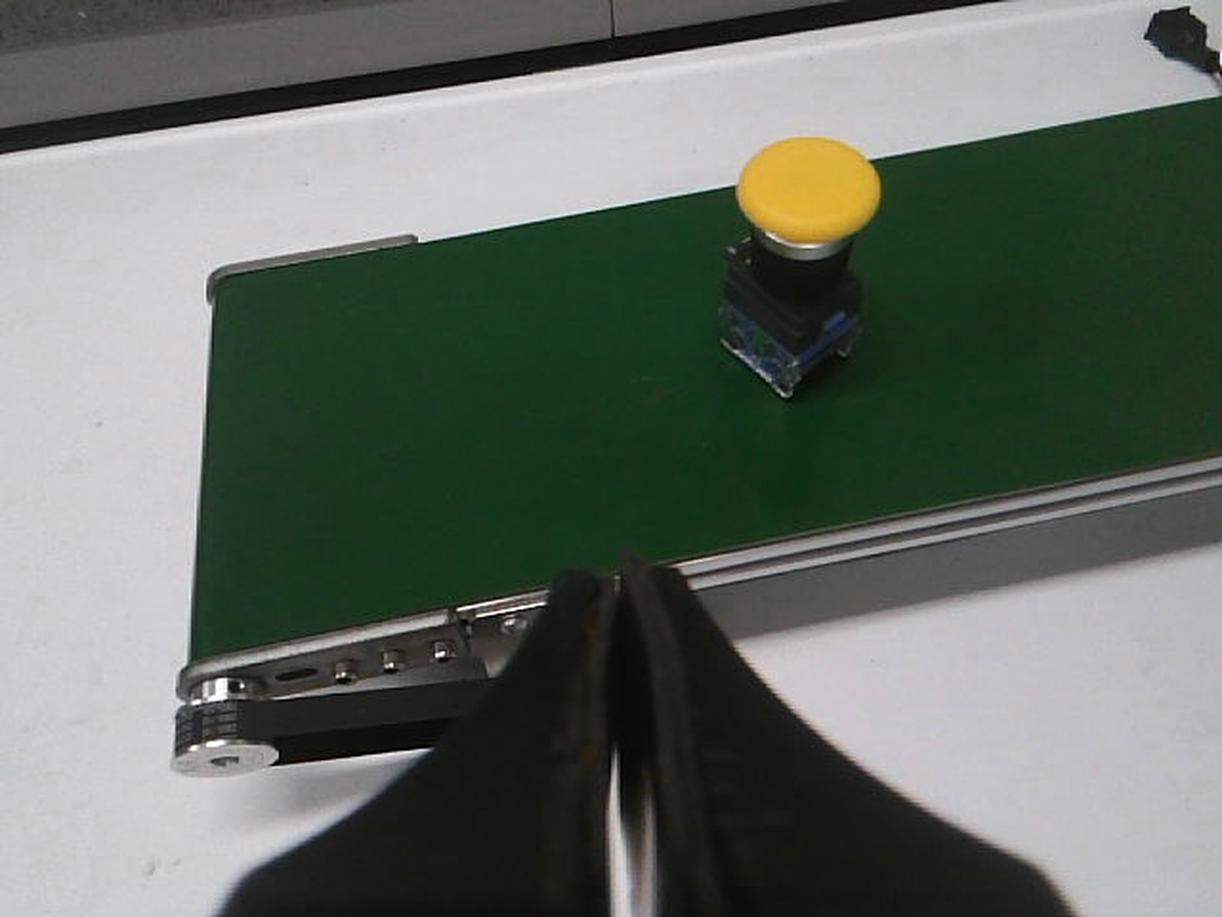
Could a parallel gripper set to 7.1 cm close around the yellow button?
(A) Yes
(B) No
A
which one closer to camera, the small black connector or the yellow button?
(A) the small black connector
(B) the yellow button
B
